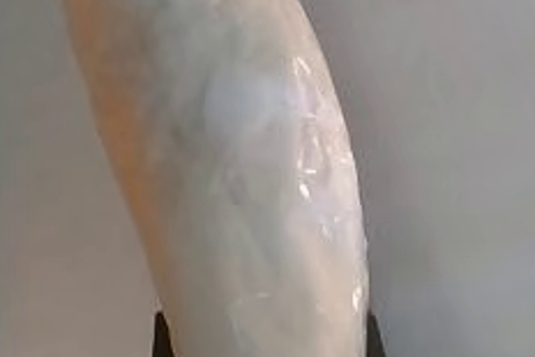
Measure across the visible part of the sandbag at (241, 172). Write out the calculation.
True span ≈ 3.8 cm
Edge pixels: (130, 207), (350, 140)
Apparent span = √((350 − 130)² + (207 − 140)²) = 230 px
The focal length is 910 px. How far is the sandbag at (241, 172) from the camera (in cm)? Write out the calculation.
Distance = focal length × true span / apparent span = 910 × 3.8 / 230 = 15.0 cm
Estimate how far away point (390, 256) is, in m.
0.558
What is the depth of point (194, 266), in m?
0.140
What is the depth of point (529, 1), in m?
0.599
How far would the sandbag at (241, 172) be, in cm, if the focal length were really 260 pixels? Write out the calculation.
Distance = focal length × true span / apparent span = 260 × 3.8 / 230 = 4.3 cm
